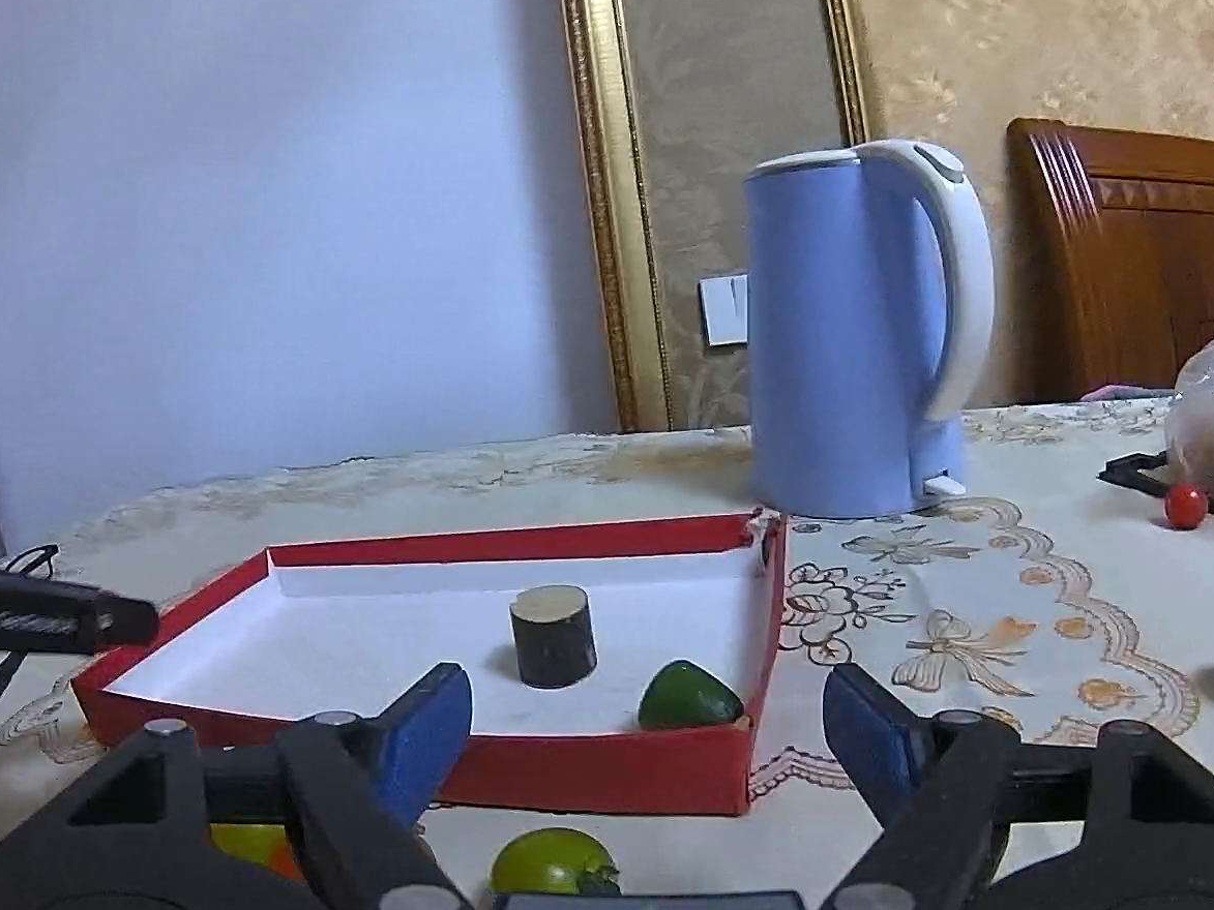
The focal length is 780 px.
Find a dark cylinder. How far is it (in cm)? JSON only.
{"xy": [551, 617], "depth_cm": 31.8}
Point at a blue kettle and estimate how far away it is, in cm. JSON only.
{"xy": [872, 277], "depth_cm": 44.4}
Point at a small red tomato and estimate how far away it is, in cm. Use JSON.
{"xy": [1188, 506], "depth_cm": 36.9}
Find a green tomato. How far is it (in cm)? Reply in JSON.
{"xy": [556, 860], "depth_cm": 18.6}
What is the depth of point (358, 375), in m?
1.093
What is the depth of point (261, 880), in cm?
5.5
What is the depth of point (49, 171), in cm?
95.8
